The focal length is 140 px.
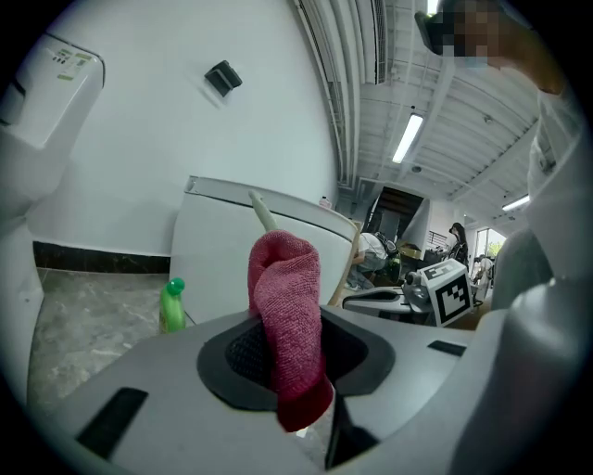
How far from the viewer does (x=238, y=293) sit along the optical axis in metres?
0.324

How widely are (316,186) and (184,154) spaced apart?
1971 mm

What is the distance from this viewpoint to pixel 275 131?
0.956 m

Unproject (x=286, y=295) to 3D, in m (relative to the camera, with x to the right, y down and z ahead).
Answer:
(-0.004, 0.033, 0.079)

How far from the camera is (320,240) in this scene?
295 mm

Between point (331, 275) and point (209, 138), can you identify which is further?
point (209, 138)

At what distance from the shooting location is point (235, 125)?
647mm

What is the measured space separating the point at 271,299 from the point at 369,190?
14.466 ft

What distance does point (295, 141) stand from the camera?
1.247m

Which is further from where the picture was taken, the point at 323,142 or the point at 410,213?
the point at 410,213

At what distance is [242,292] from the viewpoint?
32.0cm

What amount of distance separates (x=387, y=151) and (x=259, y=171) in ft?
9.153

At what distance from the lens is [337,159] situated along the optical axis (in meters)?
2.875

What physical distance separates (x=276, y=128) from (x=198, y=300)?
4.074 feet

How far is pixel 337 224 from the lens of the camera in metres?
0.300

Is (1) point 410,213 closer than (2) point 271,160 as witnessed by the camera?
No

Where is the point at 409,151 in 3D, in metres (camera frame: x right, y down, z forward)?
(2.176, -1.643, 1.924)

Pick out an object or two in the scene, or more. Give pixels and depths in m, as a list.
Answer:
- cloth (287, 312): 0.074 m
